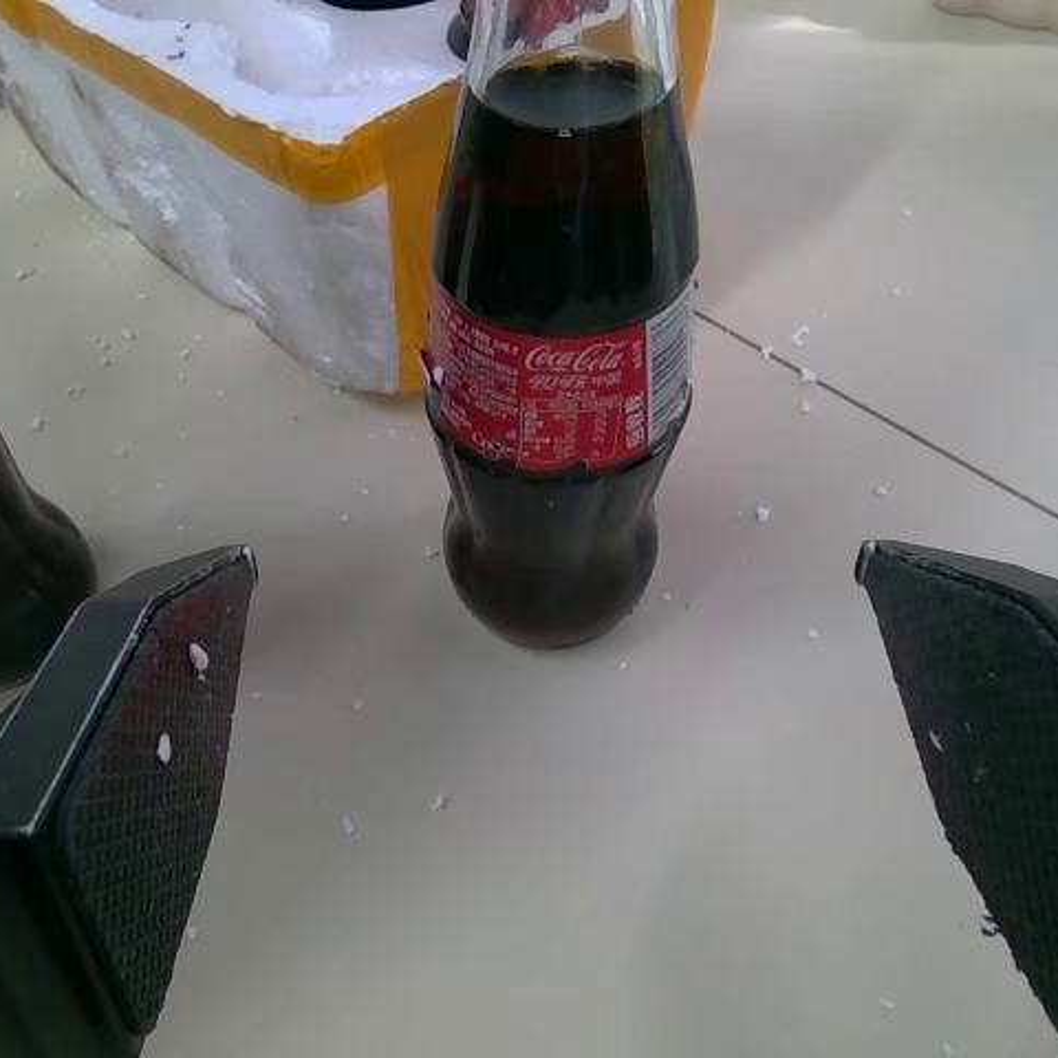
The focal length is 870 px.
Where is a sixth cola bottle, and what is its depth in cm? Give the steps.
Pixel: (558, 402)
Edges: (430, 316), (690, 327)
Size in the image = sqrt((690 - 430)^2 + (327 - 316)^2) = 260 px
Physical size ≈ 4.8 cm
Distance from the camera = focal length * physical size / size in the image = 870 * 4.8 / 260 = 16.1 cm
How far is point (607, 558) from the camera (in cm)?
20.9
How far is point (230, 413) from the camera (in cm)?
29.4
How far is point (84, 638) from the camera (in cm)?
7.3
